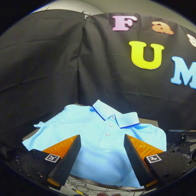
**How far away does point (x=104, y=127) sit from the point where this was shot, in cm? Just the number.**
25.2

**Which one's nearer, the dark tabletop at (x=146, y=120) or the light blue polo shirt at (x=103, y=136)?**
light blue polo shirt

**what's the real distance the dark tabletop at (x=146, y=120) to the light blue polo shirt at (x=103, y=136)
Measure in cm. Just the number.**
19.4

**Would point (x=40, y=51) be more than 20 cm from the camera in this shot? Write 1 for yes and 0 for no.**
1

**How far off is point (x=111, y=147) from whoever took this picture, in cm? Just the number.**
17.4

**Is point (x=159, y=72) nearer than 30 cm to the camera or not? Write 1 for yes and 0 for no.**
0

